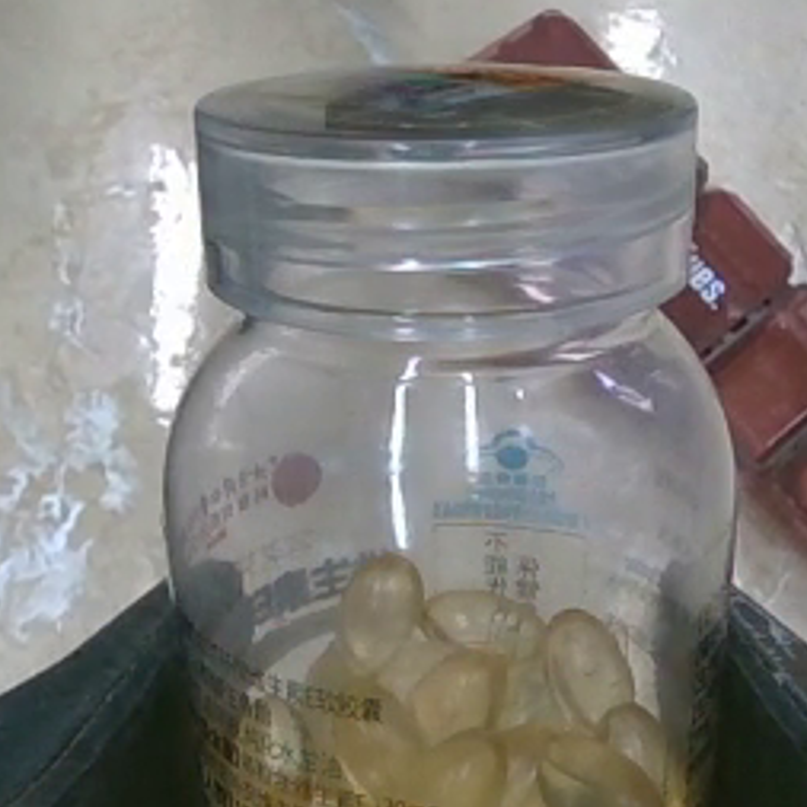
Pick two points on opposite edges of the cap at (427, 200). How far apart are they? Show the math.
True size ≈ 3.7 cm
Opposite edges: (202, 200), (690, 200)
Size in pixels = 690 - 202 = 488 px
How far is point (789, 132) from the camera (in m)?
0.310
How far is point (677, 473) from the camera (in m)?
0.101
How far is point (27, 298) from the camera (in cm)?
30.5
